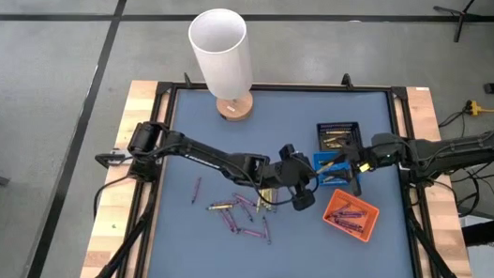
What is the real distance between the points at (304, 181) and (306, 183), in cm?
0.7
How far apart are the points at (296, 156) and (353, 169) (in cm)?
17.0
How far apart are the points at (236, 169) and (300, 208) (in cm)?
21.6
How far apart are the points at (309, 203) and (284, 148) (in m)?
0.174
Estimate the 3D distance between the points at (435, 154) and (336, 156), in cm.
25.5
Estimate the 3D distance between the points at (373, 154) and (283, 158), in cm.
25.2
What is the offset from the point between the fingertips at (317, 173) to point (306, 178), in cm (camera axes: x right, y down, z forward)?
-4.0, 0.8, -6.2
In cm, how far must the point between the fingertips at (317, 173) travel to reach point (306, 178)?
7.5
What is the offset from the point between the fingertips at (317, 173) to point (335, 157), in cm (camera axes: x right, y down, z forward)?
4.6, -5.1, -3.6
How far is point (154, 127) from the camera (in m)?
0.724
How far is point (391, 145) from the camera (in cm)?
73.7
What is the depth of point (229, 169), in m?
0.727
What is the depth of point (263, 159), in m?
0.765
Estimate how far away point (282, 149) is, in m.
0.880
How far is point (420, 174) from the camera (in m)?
0.906
